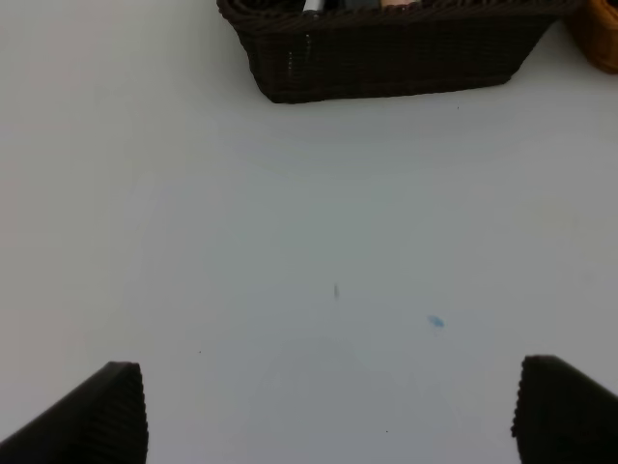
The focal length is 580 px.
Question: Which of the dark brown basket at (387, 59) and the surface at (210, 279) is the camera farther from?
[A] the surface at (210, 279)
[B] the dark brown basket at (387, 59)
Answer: [B] the dark brown basket at (387, 59)

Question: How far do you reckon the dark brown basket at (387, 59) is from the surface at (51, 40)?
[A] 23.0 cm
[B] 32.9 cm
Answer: [B] 32.9 cm

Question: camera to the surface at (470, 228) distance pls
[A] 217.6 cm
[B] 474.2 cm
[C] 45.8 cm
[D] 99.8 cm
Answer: [C] 45.8 cm

